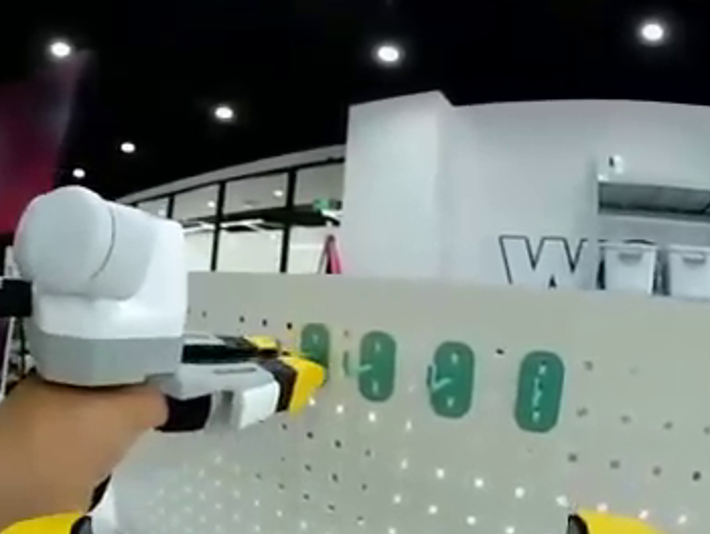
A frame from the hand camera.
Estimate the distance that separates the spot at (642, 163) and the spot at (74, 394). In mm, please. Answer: 2884 mm
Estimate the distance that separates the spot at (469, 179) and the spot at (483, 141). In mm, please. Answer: 301 mm
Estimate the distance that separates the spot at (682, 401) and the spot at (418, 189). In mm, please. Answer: 2600 mm
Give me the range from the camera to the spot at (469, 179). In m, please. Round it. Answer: 2.80 m
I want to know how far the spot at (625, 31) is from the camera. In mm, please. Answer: 2057 mm
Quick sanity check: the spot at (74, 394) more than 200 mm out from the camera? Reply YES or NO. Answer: NO
